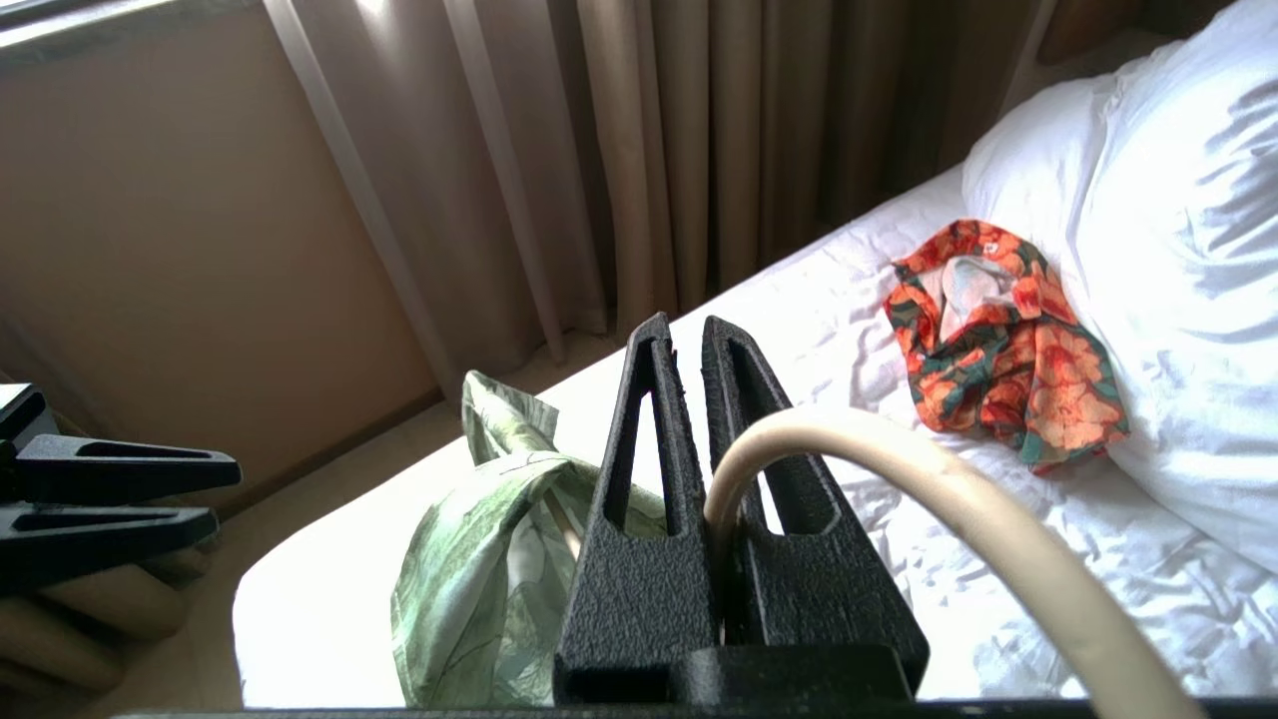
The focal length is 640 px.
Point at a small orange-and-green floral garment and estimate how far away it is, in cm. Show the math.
Pixel: (999, 340)
Opposite edges: (916, 405), (1072, 309)
Apparent span = sqrt((1072 - 916)^2 + (405 - 309)^2) = 183 px
Actual span ≈ 25.4 cm
Distance = focal length * actual span / apparent span = 640 * 25.4 / 183 = 88.8 cm
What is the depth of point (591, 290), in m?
1.98
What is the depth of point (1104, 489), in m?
0.82
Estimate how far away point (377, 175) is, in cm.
156.1
